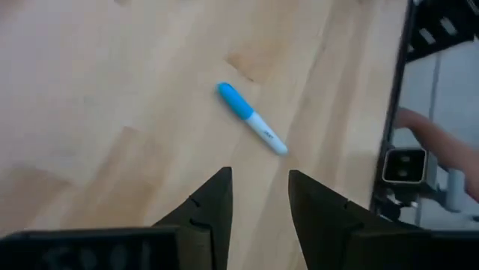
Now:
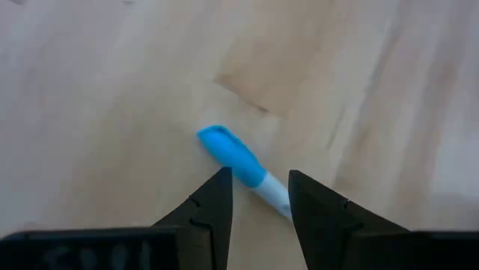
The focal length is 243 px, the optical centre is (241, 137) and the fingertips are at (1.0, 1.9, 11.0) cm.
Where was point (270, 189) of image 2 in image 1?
[256, 121]
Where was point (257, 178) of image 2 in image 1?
[248, 113]
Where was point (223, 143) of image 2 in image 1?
[231, 92]
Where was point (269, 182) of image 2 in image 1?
[255, 117]
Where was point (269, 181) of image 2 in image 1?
[255, 117]
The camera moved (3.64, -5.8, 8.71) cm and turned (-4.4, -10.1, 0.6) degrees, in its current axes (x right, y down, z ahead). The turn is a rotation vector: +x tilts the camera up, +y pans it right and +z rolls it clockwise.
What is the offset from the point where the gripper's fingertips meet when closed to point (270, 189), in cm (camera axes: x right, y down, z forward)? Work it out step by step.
Match in image 1: (256, 121)
Lens distortion: small
With the camera's turn undone = (256, 121) rotated by (4.4, 10.1, -0.6) degrees = (300, 101)
Disparity in y = 101 - 189 = -88 px
Pixels from centre = 101 - 137 = -36 px
Depth = (focal length * move down - pixels from centre * move ahead) / disparity = (243 * (-5.8) - (-36) * 8.71) / (-88) = (-1409.4 - (-313.56)) / (-88) = -1095.84 / (-88) = 12.5 cm
Right of the camera = (x - centre x) * depth / focal length = (270 - 241) * 12.5 / 243 = 1.5 cm
Down from the camera = (y - centre y) * depth / focal length = (189 - 137) * 12.5 / 243 = 2.7 cm
From the fingertips = (right, down, depth) - fingertips = (1.5, 2.7, 12.5) - (1.0, 1.9, 11.0) = (0.5, 0.8, 1.5) cm
If I closed now, would that point be between the fingertips? maybe
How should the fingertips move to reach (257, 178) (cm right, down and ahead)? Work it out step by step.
Match in image 1: (248, 113)
Lens distortion: small
With the camera's turn undone = (248, 113) rotated by (4.4, 10.1, -0.6) degrees = (292, 93)
Disparity in y = 93 - 178 = -85 px
Pixels from centre = 93 - 137 = -44 px
Depth = (focal length * move down - pixels from centre * move ahead) / disparity = (243 * (-5.8) - (-44) * 8.71) / (-85) = (-1409.4 - (-383.24)) / (-85) = -1026.16 / (-85) = 12.1 cm
Right of the camera = (x - centre x) * depth / focal length = (257 - 241) * 12.1 / 243 = 0.8 cm
Down from the camera = (y - centre y) * depth / focal length = (178 - 137) * 12.1 / 243 = 2.0 cm
From the fingertips = (right, down, depth) - fingertips = (0.8, 2.0, 12.1) - (1.0, 1.9, 11.0) = (-0.2, 0.1, 1.1) cm
If I closed now, would that point be between the fingertips? maybe
